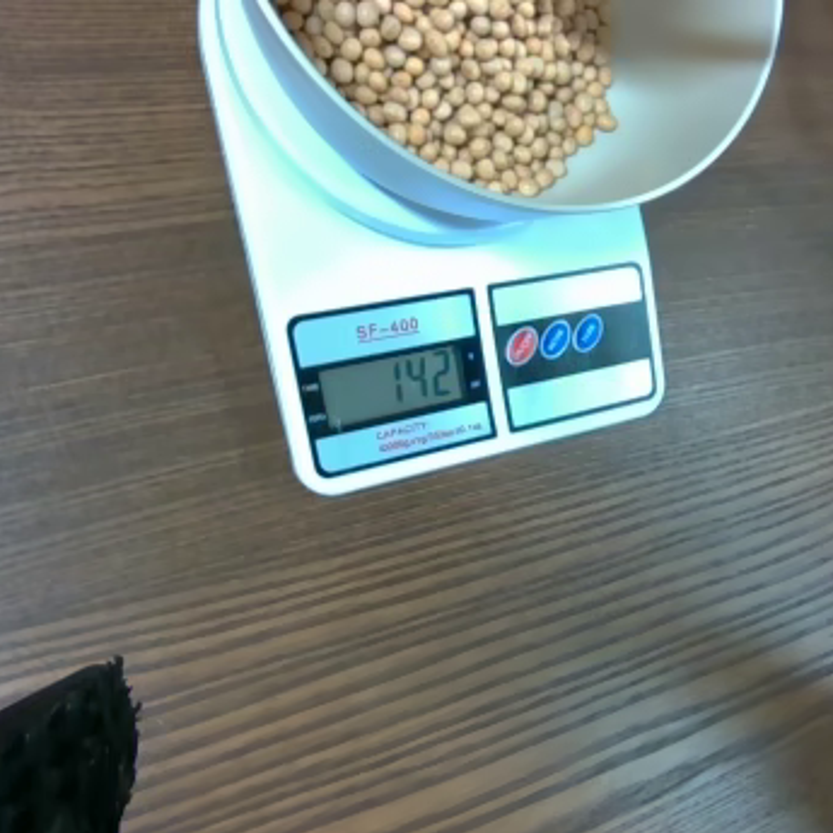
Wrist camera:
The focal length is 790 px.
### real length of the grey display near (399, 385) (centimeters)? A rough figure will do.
5 cm

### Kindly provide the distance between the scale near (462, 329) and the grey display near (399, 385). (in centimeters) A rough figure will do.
3 cm

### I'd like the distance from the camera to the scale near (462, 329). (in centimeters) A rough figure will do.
28 cm

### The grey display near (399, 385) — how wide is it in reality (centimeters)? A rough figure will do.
2 cm

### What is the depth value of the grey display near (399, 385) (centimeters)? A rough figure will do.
28 cm

